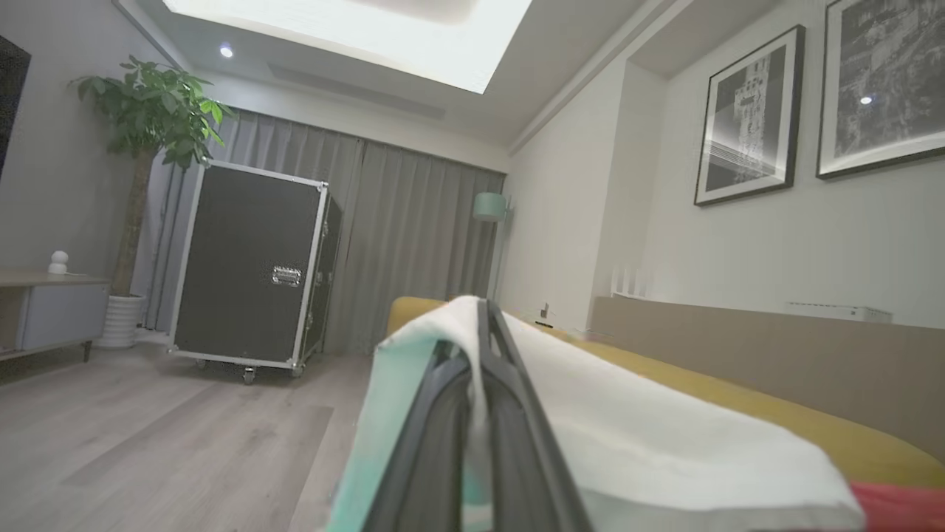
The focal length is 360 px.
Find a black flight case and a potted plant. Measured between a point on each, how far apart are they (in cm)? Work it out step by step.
Black flight case: pixel (250, 274), depth: about 215.2 cm
Potted plant: pixel (151, 111), depth: about 218.4 cm
Gap across the image: about 124.5 cm
Depth gap = 218.4 - 215.2 = 3.2 cm
Total distance = sqrt(gap across the image^2 + depth gap^2) = sqrt(124.5^2 + 3.2^2) = 124.5 cm
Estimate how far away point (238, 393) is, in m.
2.022
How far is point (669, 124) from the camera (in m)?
1.892
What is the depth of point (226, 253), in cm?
211.6
